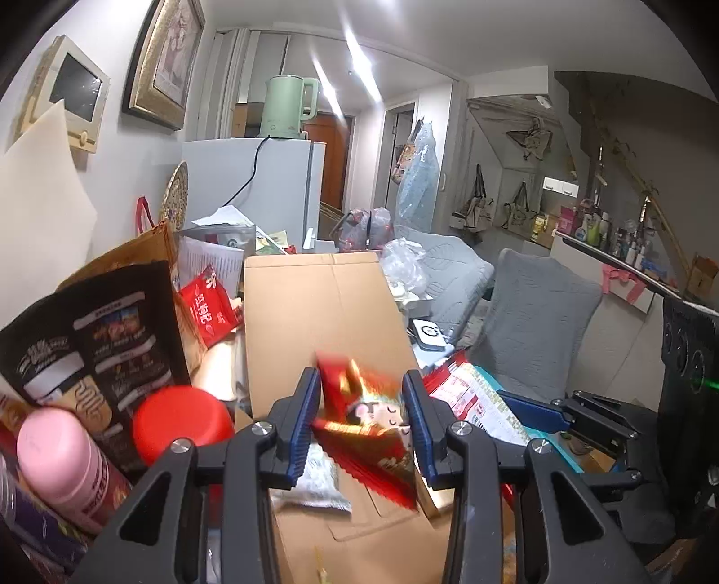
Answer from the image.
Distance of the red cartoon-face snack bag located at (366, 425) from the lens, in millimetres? 88 mm.
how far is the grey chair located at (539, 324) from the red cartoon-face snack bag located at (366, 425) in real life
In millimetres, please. 982 mm.
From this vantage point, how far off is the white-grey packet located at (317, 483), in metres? 0.257 m.
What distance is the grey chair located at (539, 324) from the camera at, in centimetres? 82.9 cm.
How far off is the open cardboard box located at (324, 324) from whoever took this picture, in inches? 14.8 in.
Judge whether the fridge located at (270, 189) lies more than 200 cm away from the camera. No.
